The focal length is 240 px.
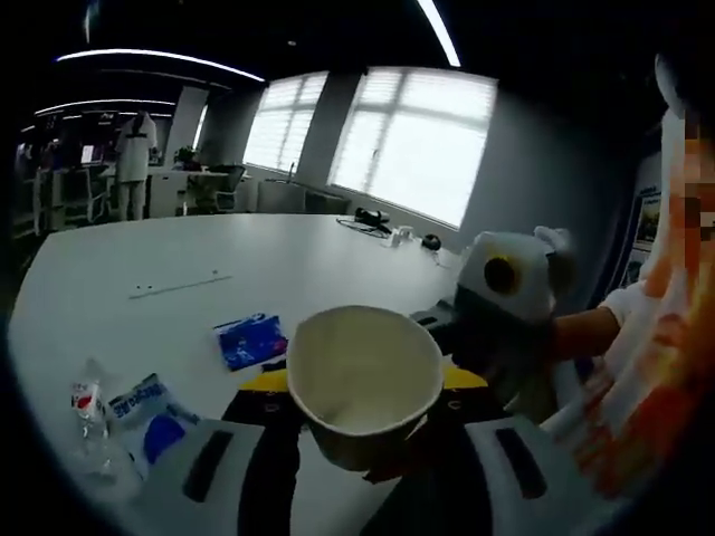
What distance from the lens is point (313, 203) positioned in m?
2.47

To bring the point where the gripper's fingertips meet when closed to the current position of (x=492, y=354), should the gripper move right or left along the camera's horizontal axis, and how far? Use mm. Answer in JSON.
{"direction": "right", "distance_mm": 95}

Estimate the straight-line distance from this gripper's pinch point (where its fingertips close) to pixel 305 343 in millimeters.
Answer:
35

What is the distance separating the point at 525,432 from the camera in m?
0.04

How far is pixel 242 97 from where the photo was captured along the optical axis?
3.75 meters

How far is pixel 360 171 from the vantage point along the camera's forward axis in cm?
272.6

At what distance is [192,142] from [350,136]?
4259mm

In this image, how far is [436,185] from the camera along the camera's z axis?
89.30 inches

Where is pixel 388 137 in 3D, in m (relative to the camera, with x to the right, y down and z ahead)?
(0.278, -1.489, 2.460)

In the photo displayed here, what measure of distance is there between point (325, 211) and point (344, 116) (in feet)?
4.59

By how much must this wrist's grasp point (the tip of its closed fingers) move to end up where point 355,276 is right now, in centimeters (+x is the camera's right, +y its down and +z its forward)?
(-2.6, -1.3, 66.4)

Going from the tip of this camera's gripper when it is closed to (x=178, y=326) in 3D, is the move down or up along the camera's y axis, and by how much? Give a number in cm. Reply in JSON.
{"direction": "down", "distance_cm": 6.2}

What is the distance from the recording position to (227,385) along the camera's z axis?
268 millimetres

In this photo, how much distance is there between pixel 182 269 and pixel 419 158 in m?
2.42

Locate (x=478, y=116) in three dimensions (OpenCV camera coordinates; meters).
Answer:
(1.179, -1.533, 1.864)

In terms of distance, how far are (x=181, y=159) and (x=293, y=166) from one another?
6.043 ft

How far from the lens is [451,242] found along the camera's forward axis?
7.338 ft

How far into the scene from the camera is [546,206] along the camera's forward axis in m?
1.65

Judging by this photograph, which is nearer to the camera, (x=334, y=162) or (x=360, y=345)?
(x=360, y=345)

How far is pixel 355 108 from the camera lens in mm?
2621

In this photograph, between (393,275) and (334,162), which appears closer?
(393,275)

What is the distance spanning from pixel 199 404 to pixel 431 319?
0.31 metres

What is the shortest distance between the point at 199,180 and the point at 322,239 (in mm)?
3261

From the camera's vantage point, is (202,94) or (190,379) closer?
(190,379)

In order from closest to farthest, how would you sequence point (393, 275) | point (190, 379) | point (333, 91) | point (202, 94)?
point (190, 379)
point (393, 275)
point (333, 91)
point (202, 94)

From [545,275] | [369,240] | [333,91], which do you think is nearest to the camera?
[545,275]

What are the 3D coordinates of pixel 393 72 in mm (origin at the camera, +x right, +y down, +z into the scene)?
(374, -2464, 2236)
